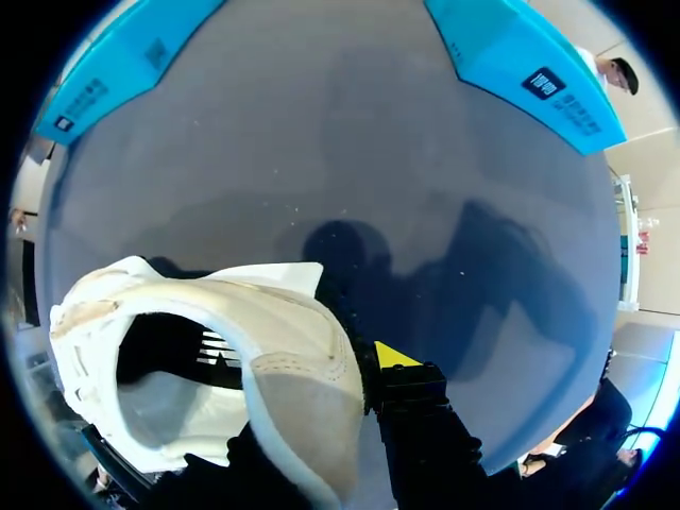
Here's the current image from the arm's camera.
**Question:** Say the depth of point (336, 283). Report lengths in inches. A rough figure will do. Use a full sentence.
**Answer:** Point (336, 283) is at a depth of 7 in.

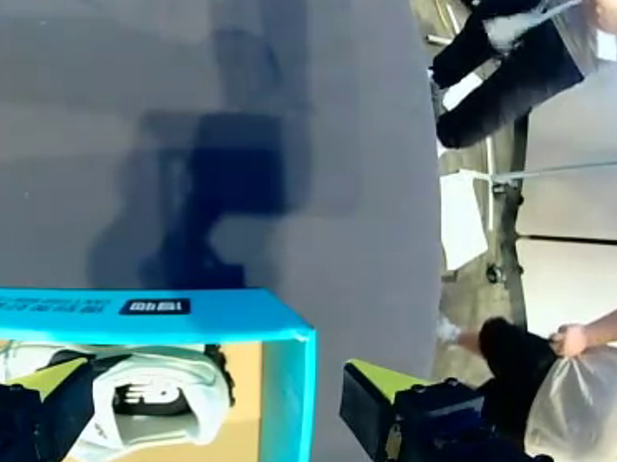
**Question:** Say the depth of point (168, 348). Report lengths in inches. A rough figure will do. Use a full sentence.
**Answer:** Point (168, 348) is at a depth of 11 in.

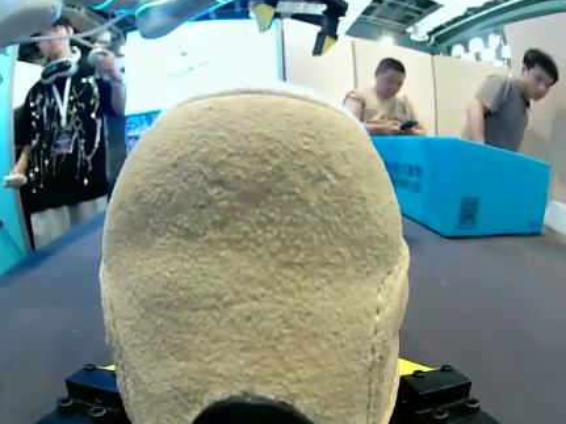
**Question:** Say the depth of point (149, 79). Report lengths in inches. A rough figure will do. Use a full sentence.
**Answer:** Point (149, 79) is at a depth of 62 in.

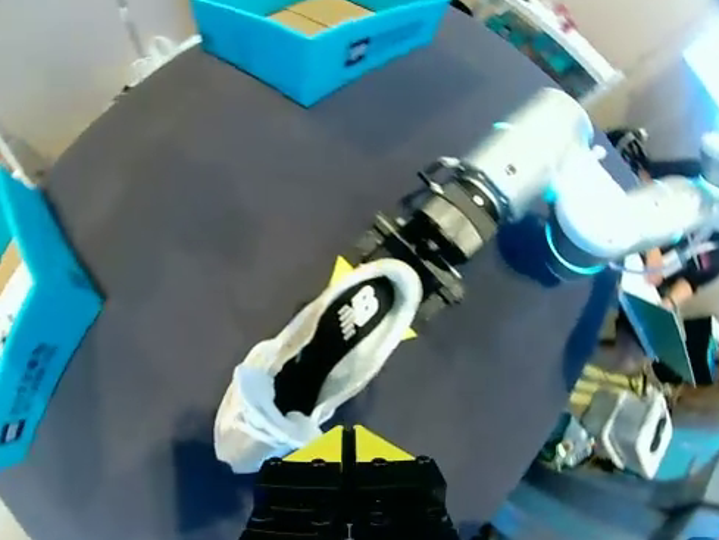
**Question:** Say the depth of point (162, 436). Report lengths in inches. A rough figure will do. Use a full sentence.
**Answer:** Point (162, 436) is at a depth of 12 in.

